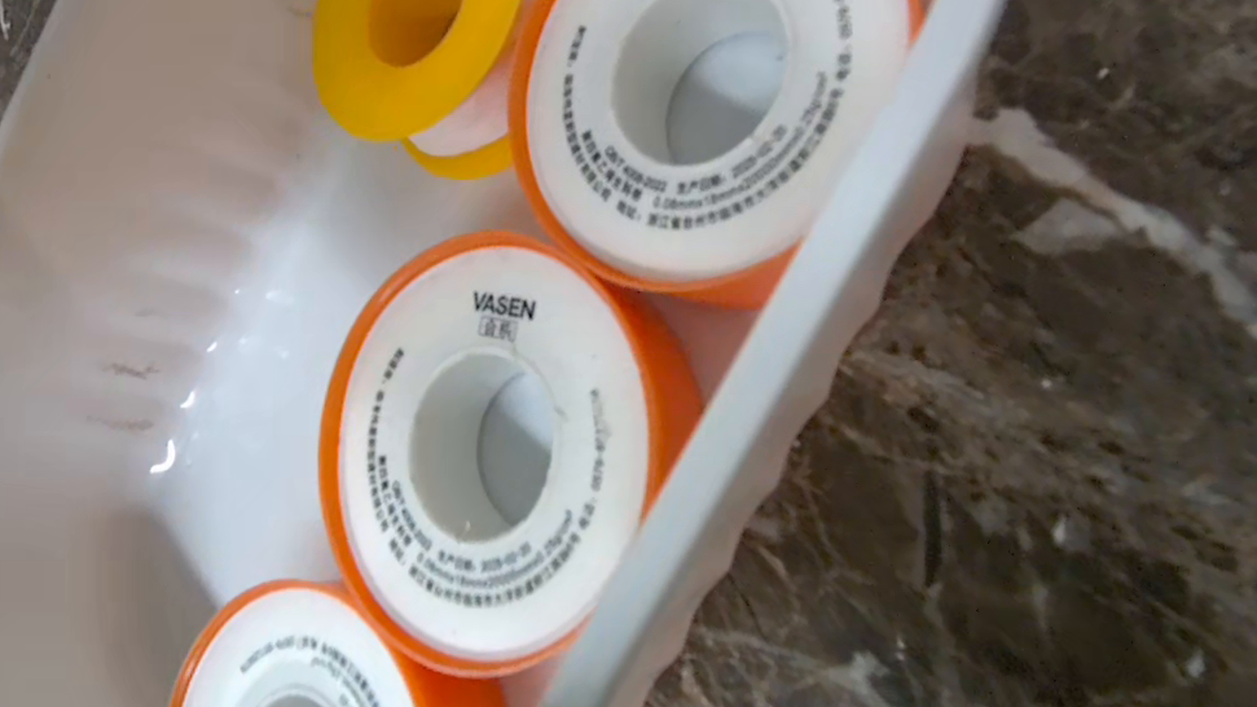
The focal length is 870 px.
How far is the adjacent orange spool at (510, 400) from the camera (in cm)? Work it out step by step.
Actual span ≈ 7.2 cm
Opposite edges: (379, 629), (586, 268)
Span in pixels = √((586 - 379)² + (629 - 268)²) = 416 px
Distance = focal length · actual span / span in pixels = 870 · 7.2 / 416 = 15.1 cm
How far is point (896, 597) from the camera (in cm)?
14.1
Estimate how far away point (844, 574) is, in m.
0.145
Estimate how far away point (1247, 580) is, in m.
0.119
